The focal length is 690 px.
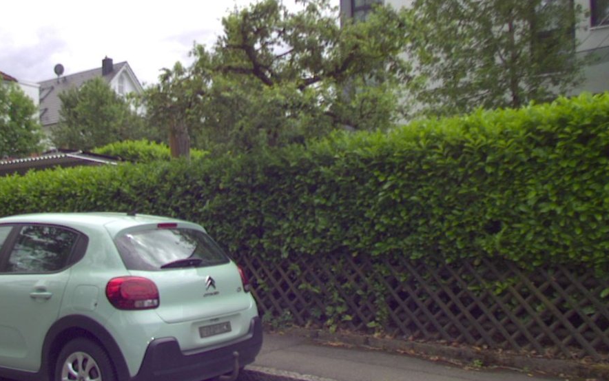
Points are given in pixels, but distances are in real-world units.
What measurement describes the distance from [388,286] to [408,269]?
0.46 metres

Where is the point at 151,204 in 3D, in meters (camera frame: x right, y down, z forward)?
(-2.01, 0.18, 8.86)

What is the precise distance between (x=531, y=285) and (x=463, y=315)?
2.69 feet

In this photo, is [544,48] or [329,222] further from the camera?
[544,48]

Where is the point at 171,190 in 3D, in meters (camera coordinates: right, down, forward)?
(-1.69, 0.00, 8.63)

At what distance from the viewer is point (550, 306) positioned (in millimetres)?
6442

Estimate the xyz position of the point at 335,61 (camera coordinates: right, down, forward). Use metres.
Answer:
(0.39, -1.69, 9.54)

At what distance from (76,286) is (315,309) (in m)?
3.45

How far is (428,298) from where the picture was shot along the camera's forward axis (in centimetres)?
699

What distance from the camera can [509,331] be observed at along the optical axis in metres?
6.44

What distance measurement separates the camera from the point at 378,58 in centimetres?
973

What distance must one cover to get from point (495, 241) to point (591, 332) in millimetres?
1039

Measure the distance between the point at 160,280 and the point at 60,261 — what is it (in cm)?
115

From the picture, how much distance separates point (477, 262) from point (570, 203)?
0.93 metres

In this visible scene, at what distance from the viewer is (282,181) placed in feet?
25.9

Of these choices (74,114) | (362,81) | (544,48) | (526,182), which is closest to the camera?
(526,182)

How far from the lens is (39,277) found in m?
4.97

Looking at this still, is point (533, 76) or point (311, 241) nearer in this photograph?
point (311, 241)

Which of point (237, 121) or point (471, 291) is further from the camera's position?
point (237, 121)

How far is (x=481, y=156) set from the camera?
675cm

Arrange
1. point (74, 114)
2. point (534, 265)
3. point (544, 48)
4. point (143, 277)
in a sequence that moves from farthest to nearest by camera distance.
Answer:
point (74, 114)
point (544, 48)
point (534, 265)
point (143, 277)

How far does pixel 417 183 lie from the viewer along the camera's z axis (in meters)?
7.01

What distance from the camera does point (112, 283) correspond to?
4.54 metres
